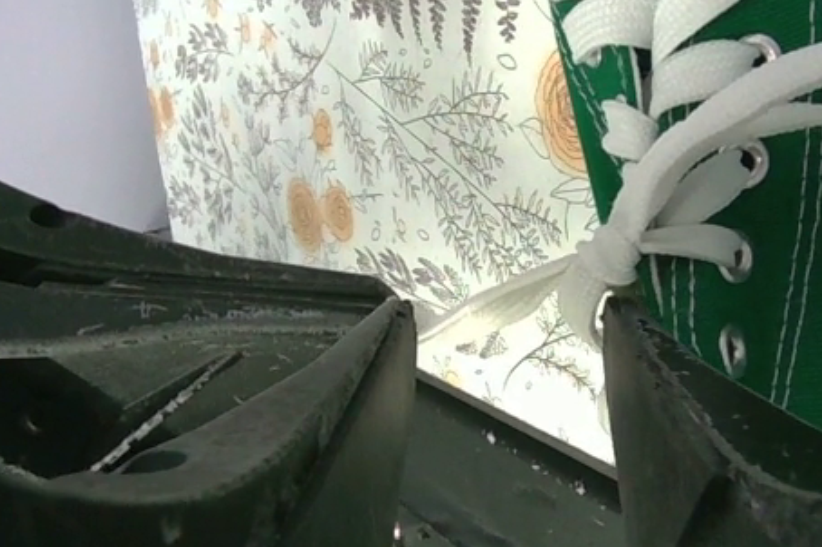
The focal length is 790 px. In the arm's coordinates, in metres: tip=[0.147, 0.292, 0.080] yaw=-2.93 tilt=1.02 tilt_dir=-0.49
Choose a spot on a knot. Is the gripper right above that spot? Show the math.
Knot: pixel (609, 254)
Going straight down, the gripper lands at: (747, 240)
Error right in the picture ≈ 0.018 m (measured in the arm's xy plane; from this camera angle, the point appears left of the landing spot)
Error up in the picture ≈ 0.016 m
Picture right, in the arm's axes = (cos(yaw), sin(yaw)) = (cos(-2.93), sin(-2.93)) = (-0.978, -0.210)
Picture up, in the arm's axes = (-sin(yaw), cos(yaw)) = (0.210, -0.978)
Move = error right * picture right + error up * picture up = 0.018 * (-0.978, -0.210) + 0.016 * (0.210, -0.978) = (-0.014, -0.019) m
New position = tip + move = (0.147, 0.292) + (-0.014, -0.019) = (0.133, 0.273) m
Length of the move = sqrt((-0.014)^2 + (-0.019)^2) = 0.024 m
Lined up (within 0.02 m)? 0.024 >= 0.02, so no
